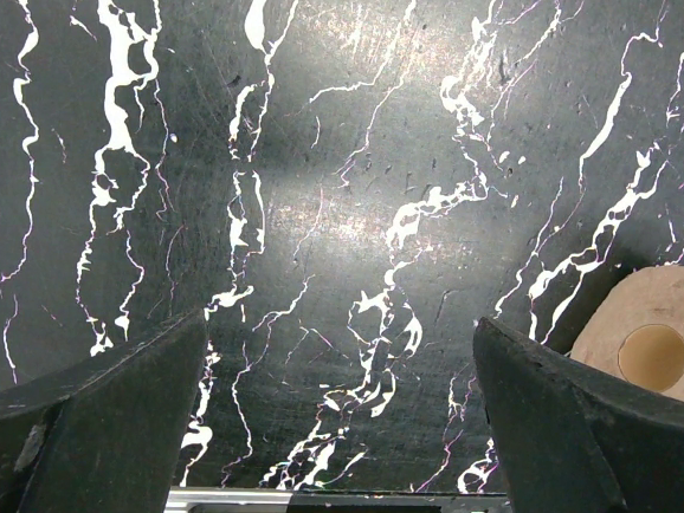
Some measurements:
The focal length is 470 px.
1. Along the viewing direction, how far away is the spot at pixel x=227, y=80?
About 8.4 inches.
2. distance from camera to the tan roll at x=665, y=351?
About 11.0 inches.
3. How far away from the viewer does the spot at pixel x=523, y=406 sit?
About 4.1 inches.
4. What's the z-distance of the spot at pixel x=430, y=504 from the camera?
About 14.3 inches.
